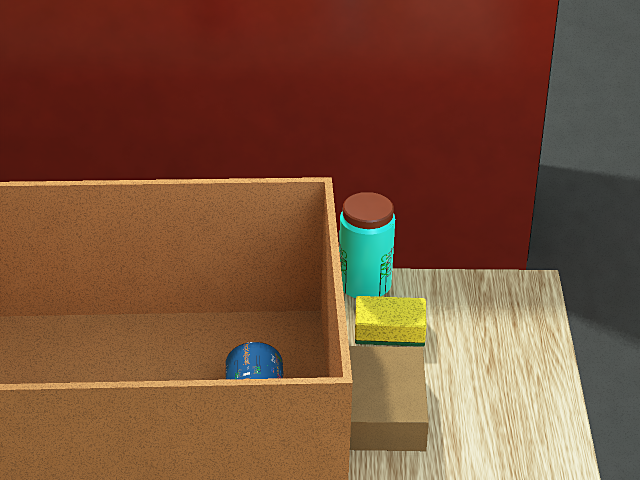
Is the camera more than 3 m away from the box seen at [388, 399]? no
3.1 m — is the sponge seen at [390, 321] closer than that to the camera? yes
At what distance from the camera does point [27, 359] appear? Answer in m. approximately 2.19 m
